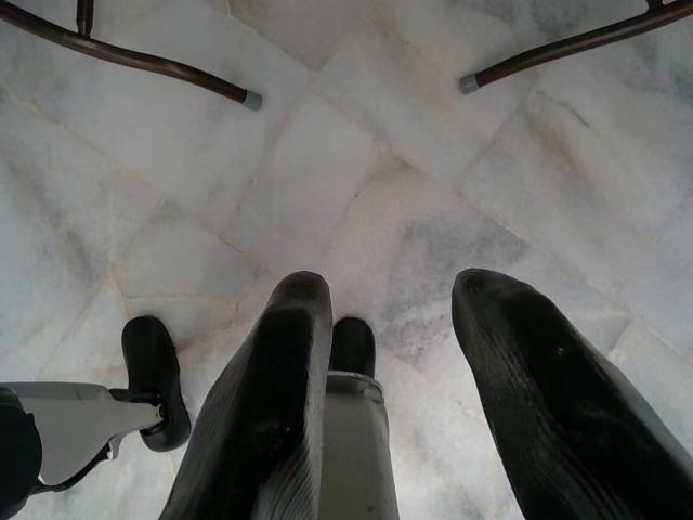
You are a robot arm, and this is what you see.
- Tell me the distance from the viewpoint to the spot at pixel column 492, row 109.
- It's about 26 inches away.
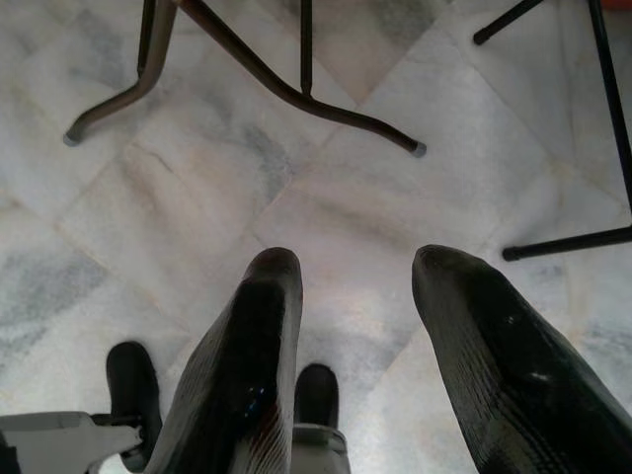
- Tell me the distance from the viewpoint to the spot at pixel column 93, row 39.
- It's about 32 inches away.
